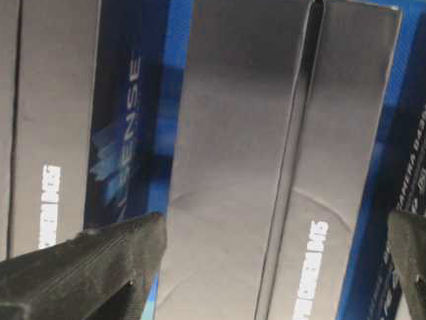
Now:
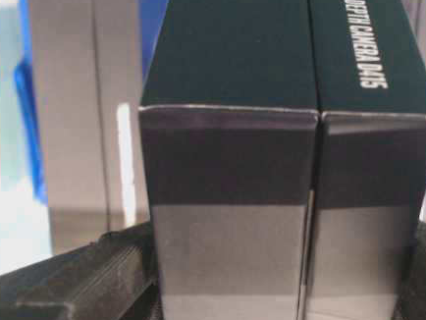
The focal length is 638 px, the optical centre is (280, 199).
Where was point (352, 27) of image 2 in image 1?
out of view
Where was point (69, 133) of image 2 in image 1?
out of view
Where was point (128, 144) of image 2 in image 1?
[53, 231]
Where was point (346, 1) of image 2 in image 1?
out of view
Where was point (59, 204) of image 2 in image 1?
out of view
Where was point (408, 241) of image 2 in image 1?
on the gripper
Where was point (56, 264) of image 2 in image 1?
on the gripper
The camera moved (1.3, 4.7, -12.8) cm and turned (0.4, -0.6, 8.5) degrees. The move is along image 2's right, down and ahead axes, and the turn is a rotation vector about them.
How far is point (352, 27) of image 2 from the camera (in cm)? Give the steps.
In image 1: out of view, so can't triangulate
Depth by eye: about 11.4 cm
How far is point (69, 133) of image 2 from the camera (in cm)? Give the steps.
In image 1: out of view, so can't triangulate
Depth by eye: about 31.2 cm
